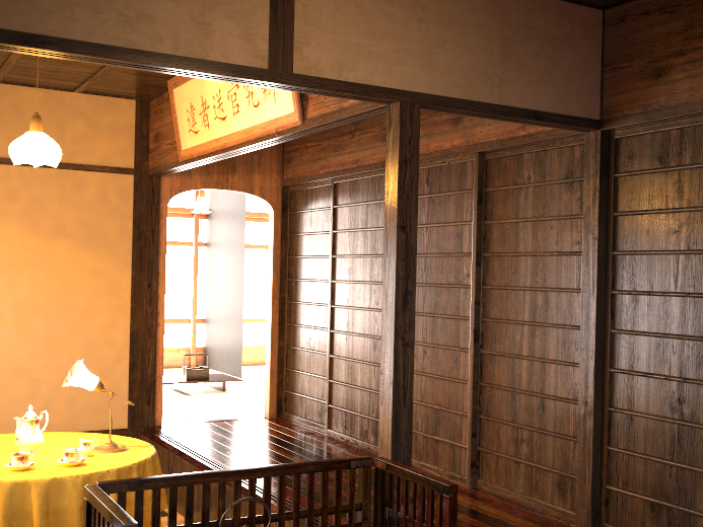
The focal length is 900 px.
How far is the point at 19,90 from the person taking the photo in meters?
6.84

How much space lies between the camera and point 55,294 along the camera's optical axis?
695cm

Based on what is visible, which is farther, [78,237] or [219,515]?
[78,237]

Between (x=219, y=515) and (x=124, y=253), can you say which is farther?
(x=124, y=253)

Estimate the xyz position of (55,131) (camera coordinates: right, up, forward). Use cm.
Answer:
(-223, 100, 695)

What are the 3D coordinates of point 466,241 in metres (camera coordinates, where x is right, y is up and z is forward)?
(0.69, 0.13, 5.41)

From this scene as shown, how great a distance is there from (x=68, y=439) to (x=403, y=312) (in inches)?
99.5

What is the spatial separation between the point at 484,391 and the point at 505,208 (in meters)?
1.09

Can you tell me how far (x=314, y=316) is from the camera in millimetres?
7333

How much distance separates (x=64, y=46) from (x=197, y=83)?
9.13 feet

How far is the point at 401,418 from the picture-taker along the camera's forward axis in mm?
3837

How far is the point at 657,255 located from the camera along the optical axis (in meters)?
4.11

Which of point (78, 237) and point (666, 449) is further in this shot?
point (78, 237)

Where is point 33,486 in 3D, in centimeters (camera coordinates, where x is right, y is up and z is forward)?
(-149, -105, 431)

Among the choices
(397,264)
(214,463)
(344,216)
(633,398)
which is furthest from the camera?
(344,216)

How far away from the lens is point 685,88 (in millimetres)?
3924

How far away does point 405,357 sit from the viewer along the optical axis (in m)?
3.85

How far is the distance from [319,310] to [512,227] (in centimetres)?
255

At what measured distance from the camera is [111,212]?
23.4 ft

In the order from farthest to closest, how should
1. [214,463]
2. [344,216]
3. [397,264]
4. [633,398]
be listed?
1. [344,216]
2. [214,463]
3. [633,398]
4. [397,264]

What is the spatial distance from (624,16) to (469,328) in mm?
2012

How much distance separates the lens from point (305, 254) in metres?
7.52

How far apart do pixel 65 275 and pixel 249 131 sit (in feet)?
8.03
